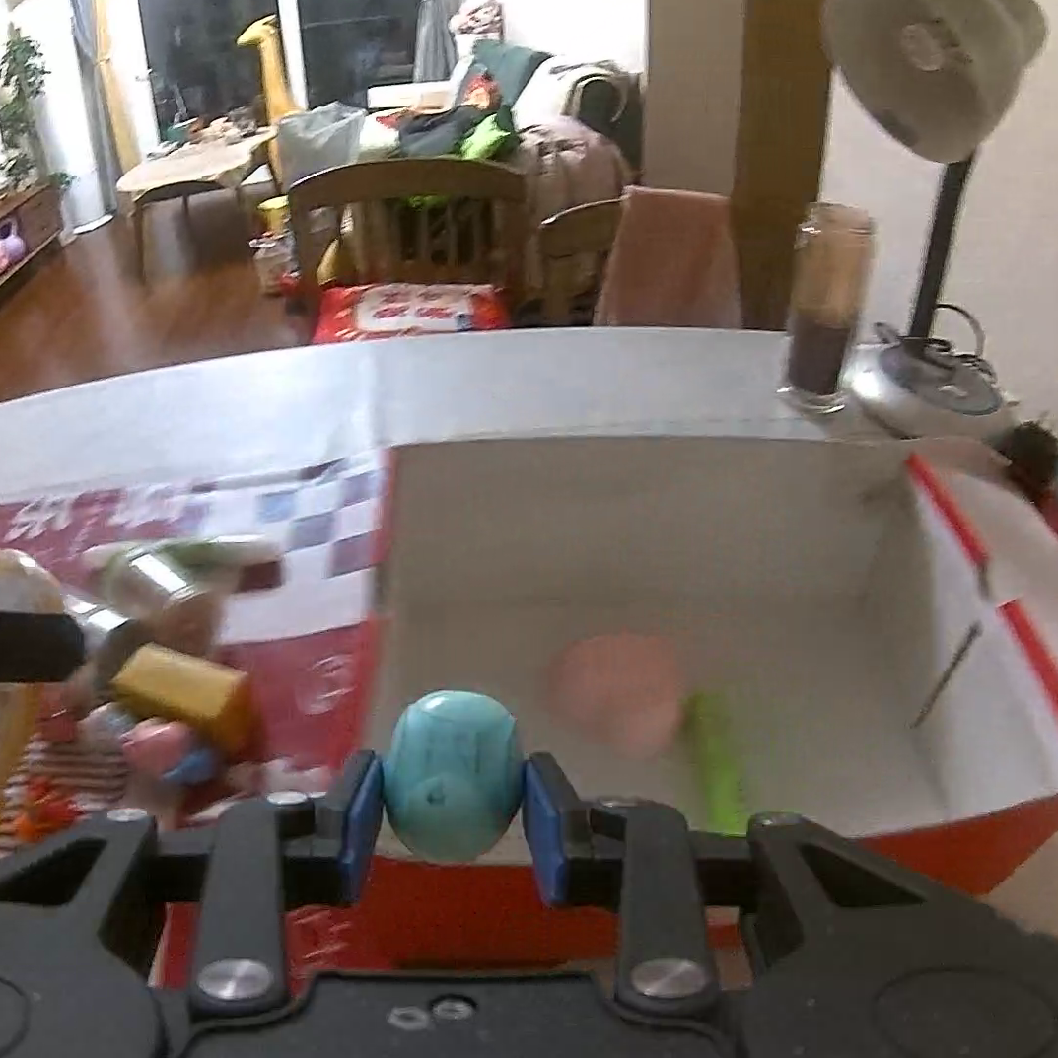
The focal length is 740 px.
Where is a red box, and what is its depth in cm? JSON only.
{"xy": [994, 832], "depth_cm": 19.3}
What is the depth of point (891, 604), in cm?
35.6
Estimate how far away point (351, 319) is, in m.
1.16
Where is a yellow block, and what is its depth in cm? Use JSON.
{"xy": [185, 689], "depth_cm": 35.3}
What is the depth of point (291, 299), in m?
2.56
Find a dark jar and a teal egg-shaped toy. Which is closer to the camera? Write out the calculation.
Dark jar: pixel (826, 310), depth ≈ 50.7 cm
Teal egg-shaped toy: pixel (454, 783), depth ≈ 12.9 cm
Comparison: 12.9 < 50.7
Answer: teal egg-shaped toy
